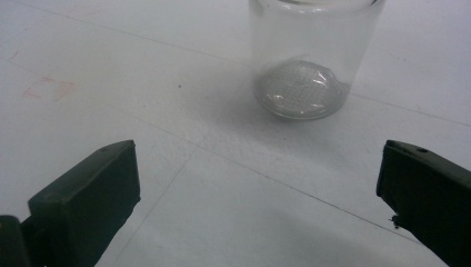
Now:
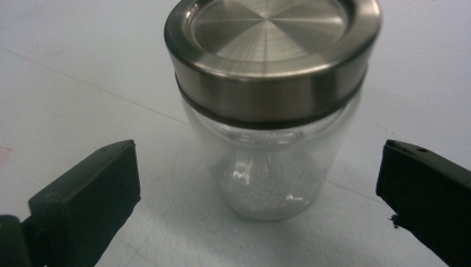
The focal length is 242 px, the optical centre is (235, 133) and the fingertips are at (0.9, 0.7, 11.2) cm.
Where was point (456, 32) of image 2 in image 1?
out of view
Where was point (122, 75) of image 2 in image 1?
[161, 26]
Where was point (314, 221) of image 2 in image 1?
[343, 120]
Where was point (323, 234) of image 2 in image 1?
[351, 128]
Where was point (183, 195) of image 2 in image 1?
[231, 107]
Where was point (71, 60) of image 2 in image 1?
[110, 17]
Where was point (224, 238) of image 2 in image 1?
[270, 134]
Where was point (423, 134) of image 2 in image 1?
[431, 60]
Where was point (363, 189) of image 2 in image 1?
[381, 98]
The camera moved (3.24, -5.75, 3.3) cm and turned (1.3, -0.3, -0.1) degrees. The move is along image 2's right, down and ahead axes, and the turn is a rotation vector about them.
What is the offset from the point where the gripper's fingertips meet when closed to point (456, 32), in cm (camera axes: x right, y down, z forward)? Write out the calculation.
Same point in image 1: out of view, so can't triangulate
Depth by eye: about 23.2 cm
Right of the camera = (x - centre x) * depth / focal length = (456 - 235) * 23.2 / 242 = 21.2 cm
Down from the camera = (y - centre y) * depth / focal length = (32 - 133) * 23.2 / 242 = -9.7 cm
Offset = (right, down, depth) - fingertips = (21.2, -9.7, 23.2) - (0.9, 0.7, 11.2) = (20.3, -10.4, 12.0) cm
Would closing now pinch that exact spot? no
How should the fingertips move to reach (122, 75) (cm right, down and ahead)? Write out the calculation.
Same point in image 1: (161, 26)
Lens distortion: small
Corrected for the turn = (161, 26) rotated by (-1.3, 0.3, 0.1) degrees = (163, 33)
Shift in y = 33 - 75 = -42 px
Pixels from centre = 33 - 133 = -100 px
Depth = (focal length * move down - pixels from centre * move ahead) / shift = (242 * (-5.75) - (-100) * 3.3) / (-42) = (-1391.5 - (-330)) / (-42) = -1061.5 / (-42) = 25.3 cm
Right of the camera = (x - centre x) * depth / focal length = (122 - 235) * 25.3 / 242 = -11.8 cm
Down from the camera = (y - centre y) * depth / focal length = (75 - 133) * 25.3 / 242 = -6.1 cm
Offset = (right, down, depth) - fingertips = (-11.8, -6.1, 25.3) - (0.9, 0.7, 11.2) = (-12.7, -6.8, 14.1) cm
Would closing now pinch that exact spot? no
